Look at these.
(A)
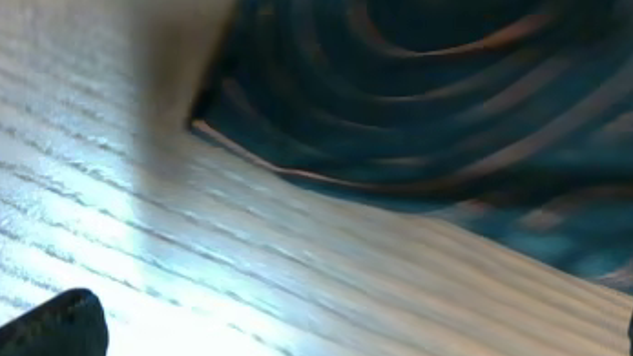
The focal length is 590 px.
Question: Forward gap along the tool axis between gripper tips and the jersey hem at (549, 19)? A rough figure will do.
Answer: Roughly 0.09 m ahead of the tips.

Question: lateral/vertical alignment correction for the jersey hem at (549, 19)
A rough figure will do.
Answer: That's 0.05 m to the right and 0.02 m up.

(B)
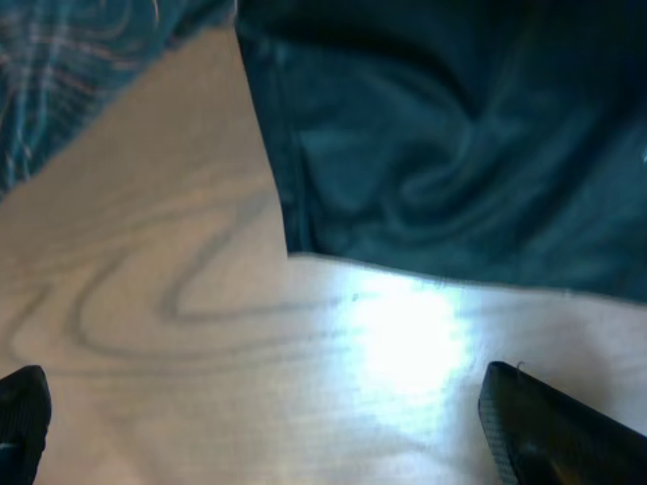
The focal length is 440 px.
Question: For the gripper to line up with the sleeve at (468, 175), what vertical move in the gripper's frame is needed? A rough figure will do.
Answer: Roughly 0.02 m up.

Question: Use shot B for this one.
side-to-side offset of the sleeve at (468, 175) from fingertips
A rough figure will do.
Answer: For the sleeve at (468, 175): 0.09 m to the right.

